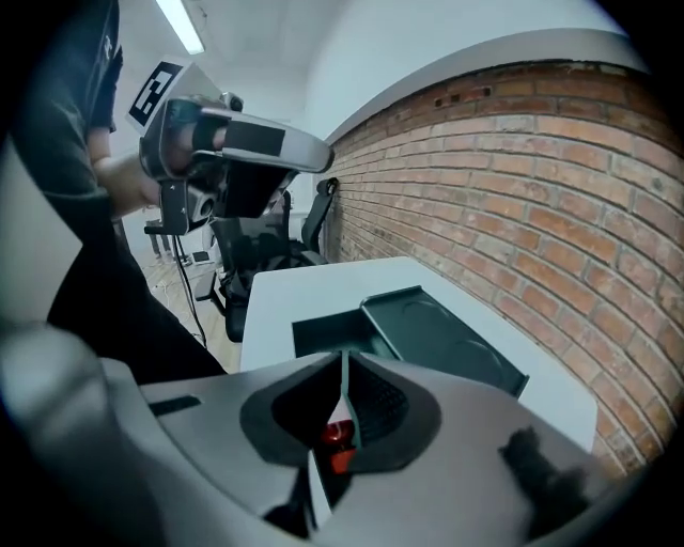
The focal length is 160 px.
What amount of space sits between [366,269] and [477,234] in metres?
0.365

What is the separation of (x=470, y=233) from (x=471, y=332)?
0.346 m

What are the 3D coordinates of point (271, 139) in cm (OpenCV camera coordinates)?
(-5.0, -9.0, 8.4)

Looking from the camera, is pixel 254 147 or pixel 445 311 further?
pixel 445 311

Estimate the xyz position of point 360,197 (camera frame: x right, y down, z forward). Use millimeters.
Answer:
(95, -511, 1009)

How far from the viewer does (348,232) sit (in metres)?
1.274

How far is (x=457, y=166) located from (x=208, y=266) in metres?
3.051

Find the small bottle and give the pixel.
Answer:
[338,432]

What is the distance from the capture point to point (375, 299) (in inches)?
10.53

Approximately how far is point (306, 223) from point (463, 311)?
5.008 ft

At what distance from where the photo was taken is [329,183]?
129.1 cm

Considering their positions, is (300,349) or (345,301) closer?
(300,349)

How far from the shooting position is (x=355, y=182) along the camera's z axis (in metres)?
1.046

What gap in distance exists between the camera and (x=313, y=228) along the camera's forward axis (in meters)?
1.365

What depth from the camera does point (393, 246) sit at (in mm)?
771

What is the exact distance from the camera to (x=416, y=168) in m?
0.553

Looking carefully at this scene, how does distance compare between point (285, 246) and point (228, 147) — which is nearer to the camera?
point (228, 147)

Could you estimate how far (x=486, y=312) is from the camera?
0.365m
